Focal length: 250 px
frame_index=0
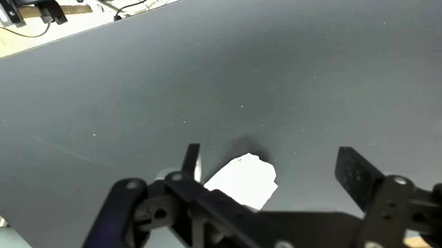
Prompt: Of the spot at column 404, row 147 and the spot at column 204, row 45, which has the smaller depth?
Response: the spot at column 204, row 45

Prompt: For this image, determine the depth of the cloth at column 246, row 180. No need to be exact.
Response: 23 in

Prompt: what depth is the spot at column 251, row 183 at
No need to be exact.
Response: 23 in

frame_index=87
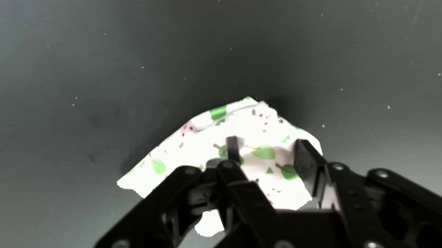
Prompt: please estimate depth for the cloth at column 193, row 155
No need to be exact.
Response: 7 in

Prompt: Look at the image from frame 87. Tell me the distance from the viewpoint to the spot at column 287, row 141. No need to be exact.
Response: 7 in

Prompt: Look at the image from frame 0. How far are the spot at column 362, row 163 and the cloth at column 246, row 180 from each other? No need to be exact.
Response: 18 in

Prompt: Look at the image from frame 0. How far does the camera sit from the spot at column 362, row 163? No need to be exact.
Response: 5 in

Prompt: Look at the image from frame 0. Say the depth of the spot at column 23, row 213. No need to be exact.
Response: 26 in

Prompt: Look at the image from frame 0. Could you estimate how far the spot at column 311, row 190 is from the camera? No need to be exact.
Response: 24 in

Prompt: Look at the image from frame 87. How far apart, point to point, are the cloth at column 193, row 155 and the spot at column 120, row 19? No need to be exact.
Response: 4 in

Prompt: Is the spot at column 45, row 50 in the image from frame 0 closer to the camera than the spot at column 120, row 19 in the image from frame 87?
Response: no

